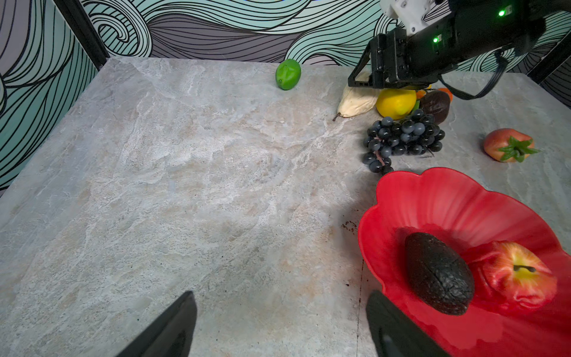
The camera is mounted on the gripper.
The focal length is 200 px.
### Within the frame, could more equal-width items be lined up side by side to the left of the dark avocado at (x=441, y=279) than to its right?
yes

### Which side edge, left or right, would the dark avocado at (x=441, y=279) leave the frame through if it took the shortest horizontal path out?
right

